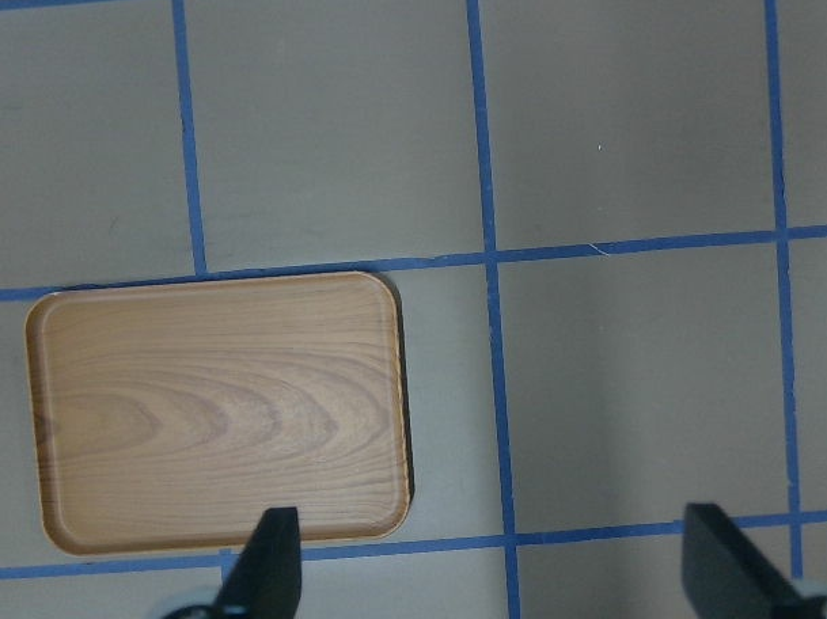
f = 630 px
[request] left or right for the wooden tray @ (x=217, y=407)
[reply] left
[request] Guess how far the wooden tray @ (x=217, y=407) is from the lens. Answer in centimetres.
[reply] 53.2 centimetres
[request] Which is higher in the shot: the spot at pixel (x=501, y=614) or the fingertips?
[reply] the fingertips
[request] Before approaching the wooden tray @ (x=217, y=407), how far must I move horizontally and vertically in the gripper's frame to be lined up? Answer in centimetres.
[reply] left 20.2 centimetres; down 7.9 centimetres
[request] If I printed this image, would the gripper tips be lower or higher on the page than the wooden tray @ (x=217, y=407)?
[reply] lower
